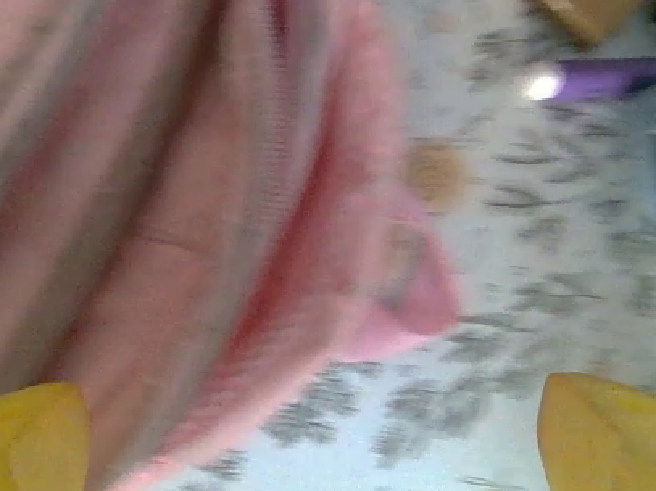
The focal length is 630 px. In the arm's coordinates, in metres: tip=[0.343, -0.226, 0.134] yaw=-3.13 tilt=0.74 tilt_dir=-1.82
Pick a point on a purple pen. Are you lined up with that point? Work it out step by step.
Purple pen: at (600, 81)
Spot straight below the gripper: (254, 385)
Error right in the image ~ 0.142 m
Error up in the image ~ 0.109 m
Image right, in the arm's axes = (cos(yaw), sin(yaw)) = (cos(-3.13), sin(-3.13)) = (-1.000, -0.012)
Image up, in the arm's axes = (-sin(yaw), cos(yaw)) = (0.012, -1.000)
Move = error right * image right + error up * image up = 0.142 * (-1.000, -0.012) + 0.109 * (0.012, -1.000) = (-0.141, -0.111) m
Target = tip + move = (0.343, -0.226) + (-0.141, -0.111) = (0.202, -0.337) m
Distance to move = sqrt((-0.141)**2 + (-0.111)**2) = 0.179 m
Lined up (within 0.02 m)? 0.179 >= 0.02, so no
